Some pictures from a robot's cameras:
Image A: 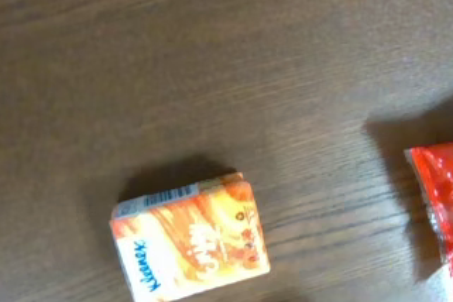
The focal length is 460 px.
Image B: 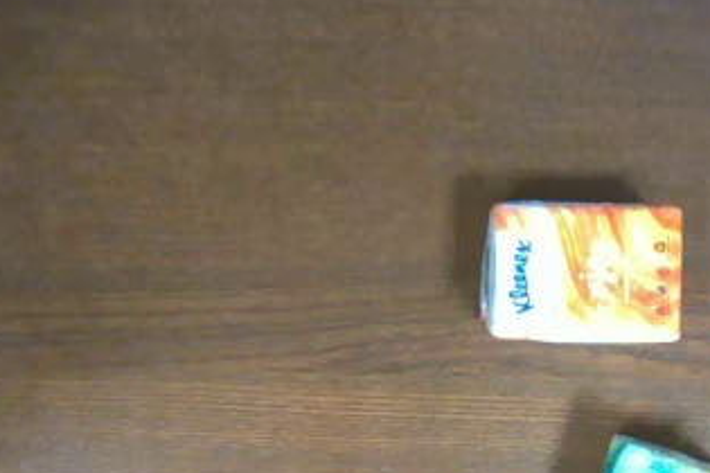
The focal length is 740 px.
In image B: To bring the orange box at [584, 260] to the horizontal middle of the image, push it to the left.
